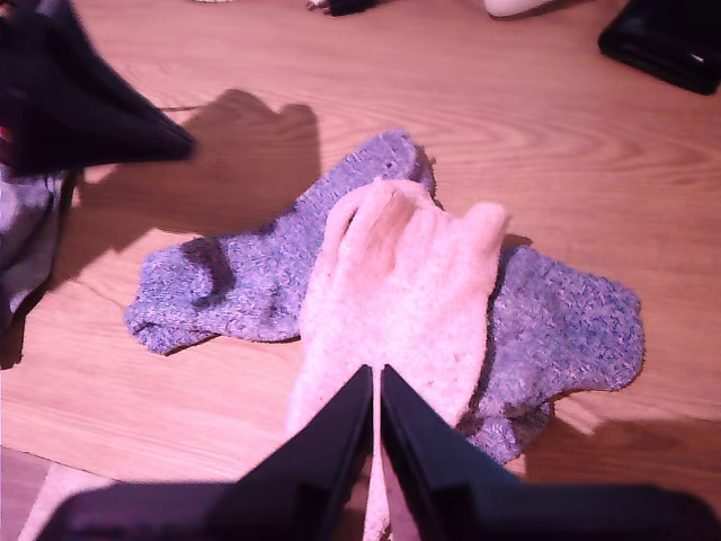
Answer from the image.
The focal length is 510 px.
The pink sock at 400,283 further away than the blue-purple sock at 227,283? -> No
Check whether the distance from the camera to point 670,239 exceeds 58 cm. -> No
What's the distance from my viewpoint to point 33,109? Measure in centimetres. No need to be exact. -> 21 cm
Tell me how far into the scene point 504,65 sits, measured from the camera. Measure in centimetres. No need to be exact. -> 41 cm
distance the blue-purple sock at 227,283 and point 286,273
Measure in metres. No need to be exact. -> 0.04 m
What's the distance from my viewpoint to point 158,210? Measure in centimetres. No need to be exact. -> 39 cm
